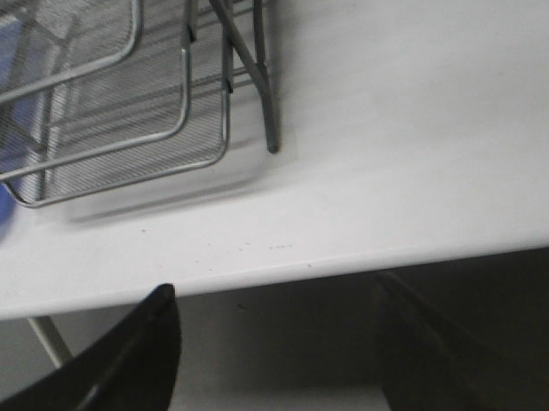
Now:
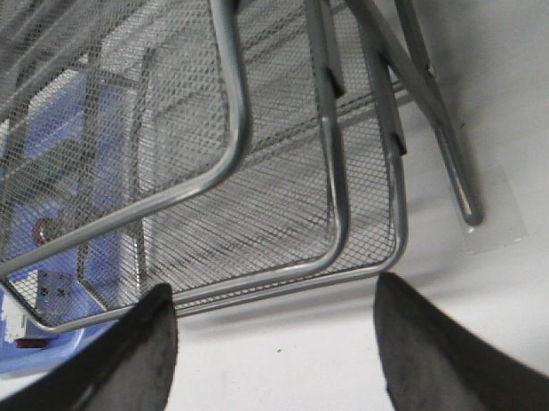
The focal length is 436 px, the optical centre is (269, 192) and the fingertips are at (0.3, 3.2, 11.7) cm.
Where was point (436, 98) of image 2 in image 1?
[263, 77]
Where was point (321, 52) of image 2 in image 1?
[186, 15]
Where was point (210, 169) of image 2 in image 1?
[116, 52]
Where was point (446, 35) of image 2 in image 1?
[280, 48]
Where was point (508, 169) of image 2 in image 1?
[296, 124]
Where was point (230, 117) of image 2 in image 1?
[132, 18]
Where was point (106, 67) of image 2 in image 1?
[39, 20]
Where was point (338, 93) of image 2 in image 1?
[192, 40]
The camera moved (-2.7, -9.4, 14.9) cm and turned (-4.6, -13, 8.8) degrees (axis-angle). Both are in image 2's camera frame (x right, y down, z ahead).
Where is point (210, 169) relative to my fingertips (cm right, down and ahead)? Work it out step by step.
Match in image 1: (116, 52)
Lens distortion: small
Without the rotation = (116, 52) rotated by (4.6, 13, -8.8) degrees = (196, 39)
Parallax in y = 39 - 169 = -130 px
Pixels from centre = 39 - 192 = -153 px
Depth = (focal length · move down - pixels from centre · move ahead) / parallax = (436 · (-9.4) - (-153) · 14.9) / (-130) = (-4098.4 - (-2279.7)) / (-130) = -1818.7 / (-130) = 14.0 cm
Right of the camera = (x - centre x) · depth / focal length = (210 - 269) · 14.0 / 436 = -1.9 cm
Down from the camera = (y - centre y) · depth / focal length = (169 - 192) · 14.0 / 436 = -0.7 cm
Offset = (right, down, depth) - fingertips = (-1.9, -0.7, 14.0) - (0.3, 3.2, 11.7) = (-2.2, -3.9, 2.3) cm
Between the fingers? no
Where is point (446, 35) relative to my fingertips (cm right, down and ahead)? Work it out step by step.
Match in image 1: (280, 48)
Lens distortion: small
Without the rotation = (280, 48) rotated by (4.6, 13, -8.8) degrees = (356, -4)
Parallax in x = 356 - 446 = -90 px
Pixels from centre = 356 - 269 = 87 px
Depth = (focal length · move right - pixels from centre · move ahead) / parallax = (436 · (-2.7) - 87 · 14.9) / (-90) = (-1177.2 - 1296.3) / (-90) = -2473.5 / (-90) = 27.5 cm
Right of the camera ≈ 11.1 cm
Down from the camera ≈ -9.8 cm
Offset = (right, down, depth) - fingertips = (11.1, -9.8, 27.5) - (0.3, 3.2, 11.7) = (10.8, -13.0, 15.8) cm
Between the fingers? no
